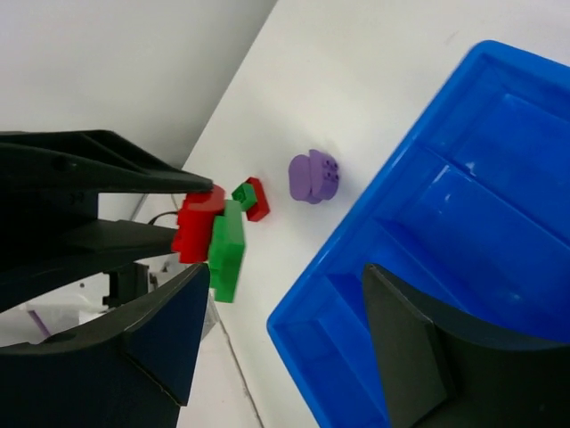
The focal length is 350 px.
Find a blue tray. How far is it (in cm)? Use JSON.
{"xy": [464, 213], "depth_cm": 33.8}
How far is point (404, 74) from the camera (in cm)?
40.7
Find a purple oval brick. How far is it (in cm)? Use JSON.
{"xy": [323, 165], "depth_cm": 44.1}
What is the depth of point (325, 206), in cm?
46.5
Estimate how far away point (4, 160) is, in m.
0.150
